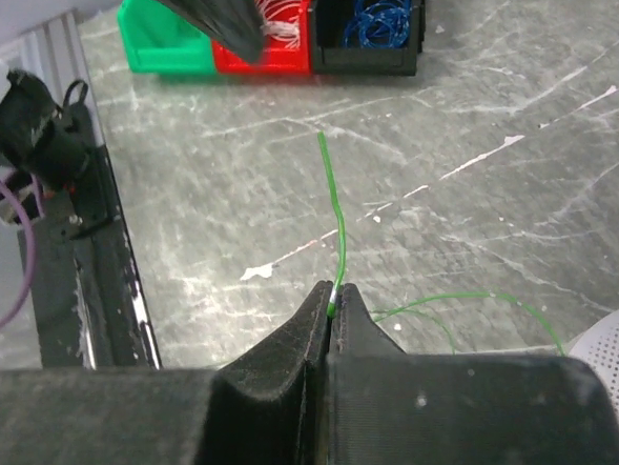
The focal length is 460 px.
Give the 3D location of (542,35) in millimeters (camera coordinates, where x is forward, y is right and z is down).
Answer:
(499, 268, -227)

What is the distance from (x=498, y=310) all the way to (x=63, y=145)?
1.649 feet

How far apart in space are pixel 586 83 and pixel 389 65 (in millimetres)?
214

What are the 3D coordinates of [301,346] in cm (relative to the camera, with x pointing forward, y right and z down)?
(9.2, -0.1, 2.3)

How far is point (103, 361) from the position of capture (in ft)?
1.568

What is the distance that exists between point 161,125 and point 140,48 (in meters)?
0.101

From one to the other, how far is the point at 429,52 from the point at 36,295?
1.725ft

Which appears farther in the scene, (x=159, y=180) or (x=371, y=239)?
(x=159, y=180)

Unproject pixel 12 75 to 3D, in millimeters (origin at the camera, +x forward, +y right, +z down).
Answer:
(460, -280, -149)

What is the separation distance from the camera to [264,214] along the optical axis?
50.1cm

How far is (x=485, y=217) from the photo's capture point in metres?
0.433

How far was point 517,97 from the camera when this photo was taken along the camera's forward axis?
476 millimetres

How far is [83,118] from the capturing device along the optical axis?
62.8cm

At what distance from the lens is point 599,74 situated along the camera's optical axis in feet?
1.513

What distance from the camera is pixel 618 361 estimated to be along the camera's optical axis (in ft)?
0.975

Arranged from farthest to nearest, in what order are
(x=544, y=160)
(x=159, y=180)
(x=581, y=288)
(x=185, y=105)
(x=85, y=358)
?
(x=185, y=105)
(x=159, y=180)
(x=85, y=358)
(x=544, y=160)
(x=581, y=288)

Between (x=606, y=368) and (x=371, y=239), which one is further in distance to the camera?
(x=371, y=239)

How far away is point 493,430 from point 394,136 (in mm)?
489

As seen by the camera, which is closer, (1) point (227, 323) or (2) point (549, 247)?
(2) point (549, 247)

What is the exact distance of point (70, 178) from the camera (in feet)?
1.863

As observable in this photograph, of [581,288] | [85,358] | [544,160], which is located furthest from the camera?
[85,358]

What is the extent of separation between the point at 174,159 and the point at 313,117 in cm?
17.4

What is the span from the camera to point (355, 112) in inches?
20.62
